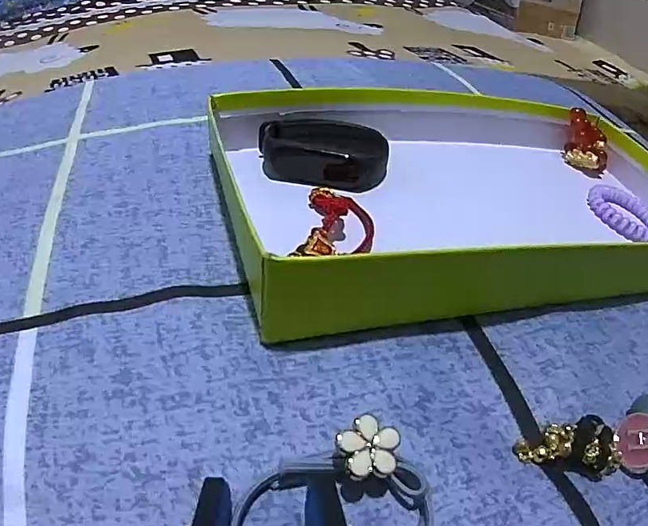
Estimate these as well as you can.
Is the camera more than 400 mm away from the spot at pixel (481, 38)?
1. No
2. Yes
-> 2
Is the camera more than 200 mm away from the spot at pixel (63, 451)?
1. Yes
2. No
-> 2
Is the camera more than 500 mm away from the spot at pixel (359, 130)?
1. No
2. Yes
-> 1
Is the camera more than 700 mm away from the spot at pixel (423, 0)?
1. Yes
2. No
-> 1
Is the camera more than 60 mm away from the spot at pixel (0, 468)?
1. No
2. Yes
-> 2
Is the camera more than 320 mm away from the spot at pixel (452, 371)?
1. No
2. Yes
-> 1
